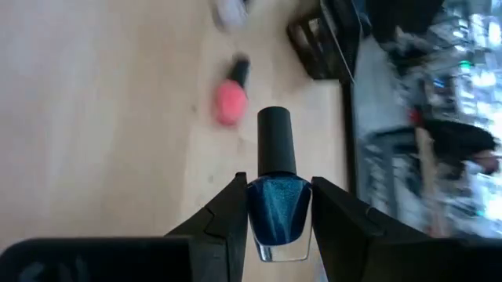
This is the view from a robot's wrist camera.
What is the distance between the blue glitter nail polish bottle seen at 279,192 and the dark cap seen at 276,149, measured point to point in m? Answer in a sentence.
The blue glitter nail polish bottle seen at 279,192 and the dark cap seen at 276,149 are 0.019 metres apart.

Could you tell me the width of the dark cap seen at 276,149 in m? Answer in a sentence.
The dark cap seen at 276,149 is roughly 0.014 metres across.

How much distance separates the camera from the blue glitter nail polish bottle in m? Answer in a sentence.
The range from the camera to the blue glitter nail polish bottle is 0.090 metres.

